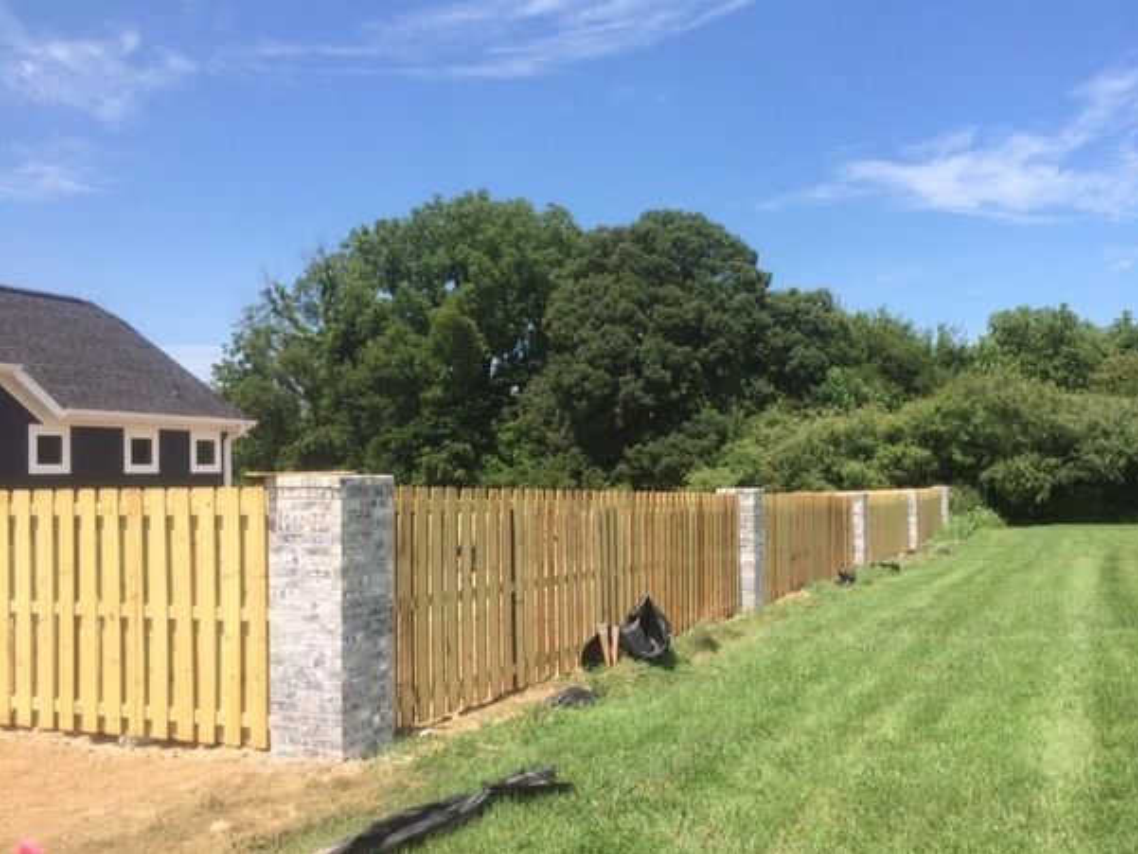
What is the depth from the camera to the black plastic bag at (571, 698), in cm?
833.6
